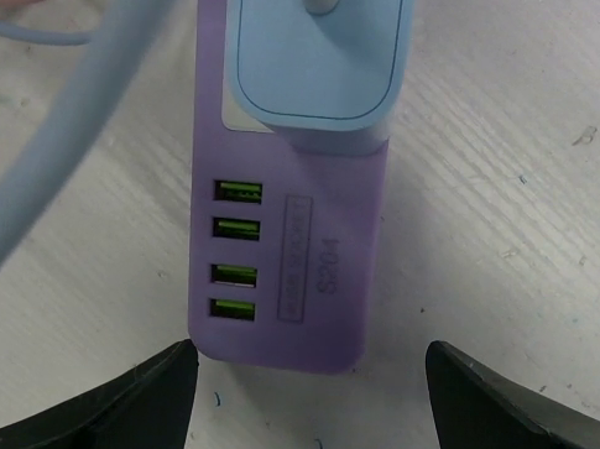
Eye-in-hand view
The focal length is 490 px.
- which closer to hand, the light blue plug near (318, 77) or the purple power strip near (312, 256): The purple power strip.
